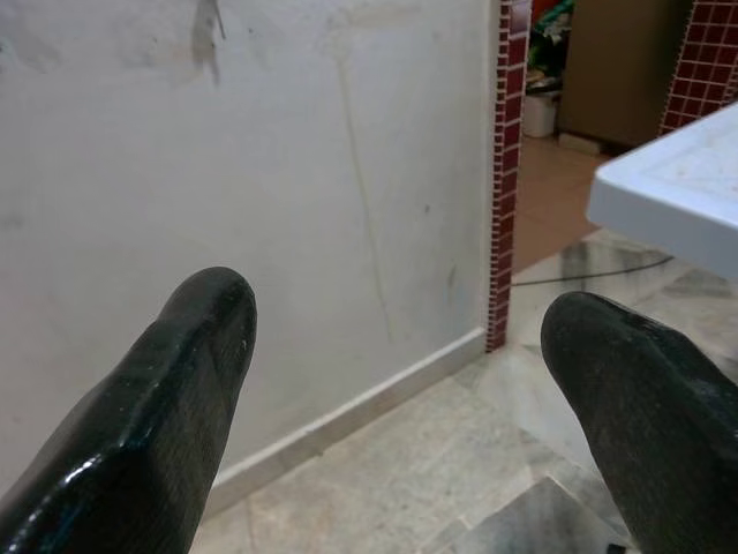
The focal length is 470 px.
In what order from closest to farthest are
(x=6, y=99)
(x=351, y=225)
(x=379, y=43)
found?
(x=6, y=99) < (x=379, y=43) < (x=351, y=225)

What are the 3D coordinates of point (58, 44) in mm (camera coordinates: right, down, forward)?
(-365, -269, 536)

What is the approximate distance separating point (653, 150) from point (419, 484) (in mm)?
794

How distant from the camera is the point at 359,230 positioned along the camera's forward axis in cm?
87.6

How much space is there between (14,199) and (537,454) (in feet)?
3.35

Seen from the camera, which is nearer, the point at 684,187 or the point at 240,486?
the point at 684,187

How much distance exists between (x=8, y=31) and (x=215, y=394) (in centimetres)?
64.1

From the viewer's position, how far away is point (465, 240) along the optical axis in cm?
103.8

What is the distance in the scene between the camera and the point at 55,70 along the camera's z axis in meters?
0.55

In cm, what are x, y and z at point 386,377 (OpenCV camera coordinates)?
(3.0, 23.7, 110.5)

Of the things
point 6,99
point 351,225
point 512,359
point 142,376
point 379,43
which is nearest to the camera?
point 142,376

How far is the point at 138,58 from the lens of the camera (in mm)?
581

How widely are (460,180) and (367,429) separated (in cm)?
60.8

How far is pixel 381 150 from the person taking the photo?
834 mm

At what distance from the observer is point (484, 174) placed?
38.61 inches

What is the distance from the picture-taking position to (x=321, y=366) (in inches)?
38.33

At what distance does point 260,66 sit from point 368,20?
0.641 ft

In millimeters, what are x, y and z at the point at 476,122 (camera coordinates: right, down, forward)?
(201, -303, 916)

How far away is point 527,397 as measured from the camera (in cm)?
111.7

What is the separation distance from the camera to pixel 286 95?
701 millimetres

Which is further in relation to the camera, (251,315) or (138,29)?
(138,29)

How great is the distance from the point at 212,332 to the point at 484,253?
1048mm
